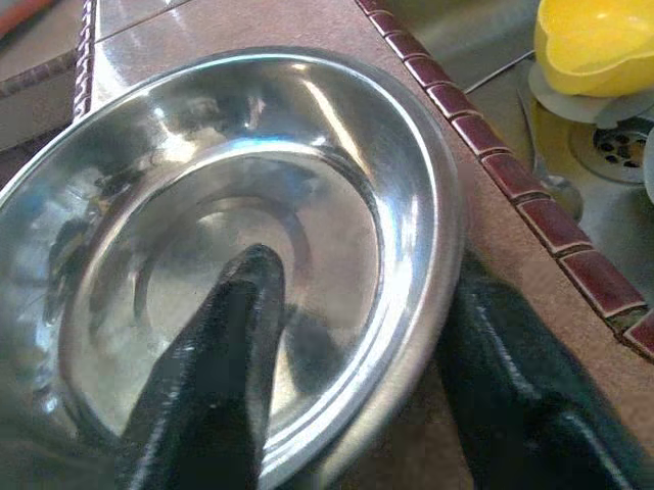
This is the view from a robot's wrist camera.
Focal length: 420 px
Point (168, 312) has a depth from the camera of 0.15 m.
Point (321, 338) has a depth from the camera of 0.12 m.
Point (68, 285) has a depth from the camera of 0.16 m.
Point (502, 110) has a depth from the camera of 0.36 m.
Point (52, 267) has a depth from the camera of 0.16 m.
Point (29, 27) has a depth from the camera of 0.57 m.
